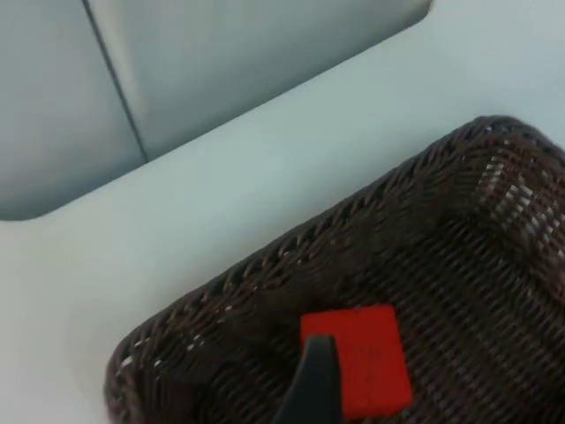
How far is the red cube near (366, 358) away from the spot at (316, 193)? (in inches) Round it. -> 6 in.
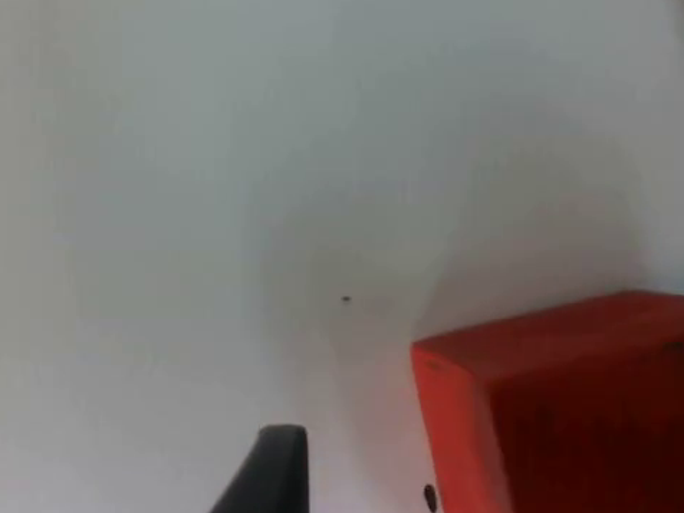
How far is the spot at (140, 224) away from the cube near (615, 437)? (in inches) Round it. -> 4 in.
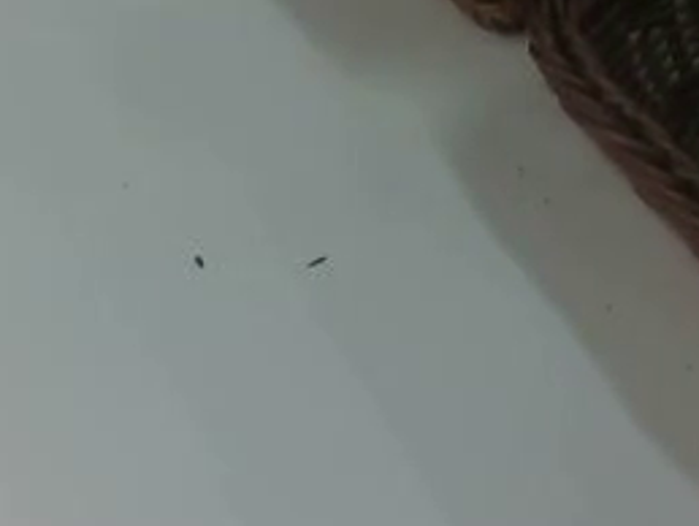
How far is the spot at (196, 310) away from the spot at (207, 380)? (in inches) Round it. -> 1 in.
